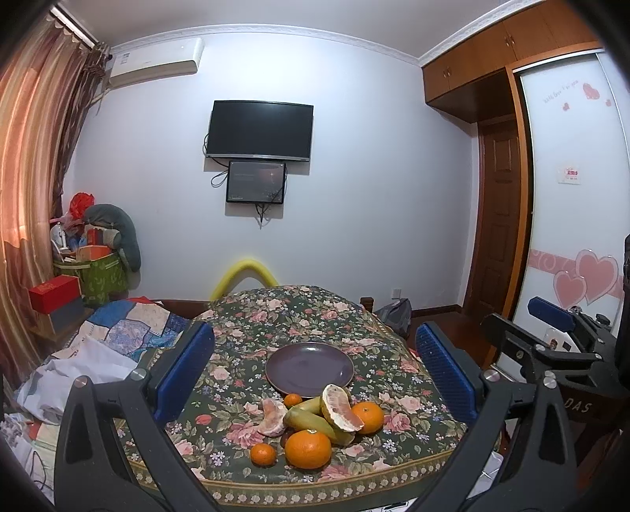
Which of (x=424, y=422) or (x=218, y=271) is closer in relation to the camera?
(x=424, y=422)

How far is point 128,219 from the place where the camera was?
1325 mm

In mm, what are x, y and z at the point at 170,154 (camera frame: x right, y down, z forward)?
(-1041, -712, 1409)

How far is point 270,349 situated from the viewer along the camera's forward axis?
1.960ft

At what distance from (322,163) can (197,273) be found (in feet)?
3.960

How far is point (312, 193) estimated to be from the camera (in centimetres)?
169.8

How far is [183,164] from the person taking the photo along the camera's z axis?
1.448 meters

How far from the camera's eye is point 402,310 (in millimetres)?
1716

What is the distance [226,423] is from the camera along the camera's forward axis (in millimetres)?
302

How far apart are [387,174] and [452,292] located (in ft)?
4.603

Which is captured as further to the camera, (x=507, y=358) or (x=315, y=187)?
(x=315, y=187)

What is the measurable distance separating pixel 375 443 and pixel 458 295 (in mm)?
2436

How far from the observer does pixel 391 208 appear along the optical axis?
1862 millimetres

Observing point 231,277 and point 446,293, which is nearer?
point 231,277

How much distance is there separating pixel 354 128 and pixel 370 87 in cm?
43.4

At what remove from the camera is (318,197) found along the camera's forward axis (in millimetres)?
1713

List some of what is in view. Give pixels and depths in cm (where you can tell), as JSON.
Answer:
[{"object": "floral cloth", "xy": [275, 315], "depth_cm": 81.1}, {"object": "patchwork quilt", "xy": [130, 327], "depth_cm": 78.1}, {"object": "green bag", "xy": [94, 275]}, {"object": "wardrobe", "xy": [571, 220]}, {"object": "empty dark purple plate", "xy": [309, 368], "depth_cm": 50.9}, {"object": "yellow foam arch", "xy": [246, 264], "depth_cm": 165.2}]

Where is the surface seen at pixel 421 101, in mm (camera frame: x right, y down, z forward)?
(961, -1392, 1736)
